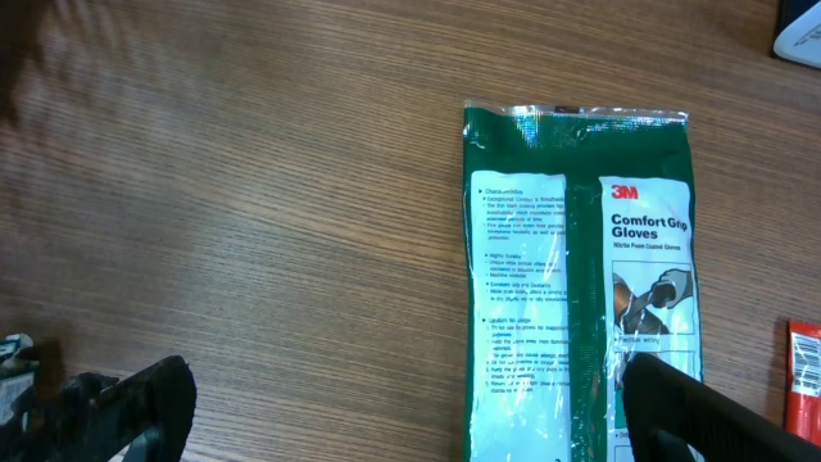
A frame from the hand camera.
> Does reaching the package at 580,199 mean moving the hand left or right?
right
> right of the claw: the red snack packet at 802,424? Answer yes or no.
yes
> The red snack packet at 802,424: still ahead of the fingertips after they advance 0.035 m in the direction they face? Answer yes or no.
yes
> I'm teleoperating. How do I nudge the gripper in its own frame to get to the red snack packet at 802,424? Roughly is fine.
0.22 m right, then 0.12 m down, then 0.09 m forward
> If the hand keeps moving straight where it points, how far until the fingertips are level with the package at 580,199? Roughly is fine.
0.14 m
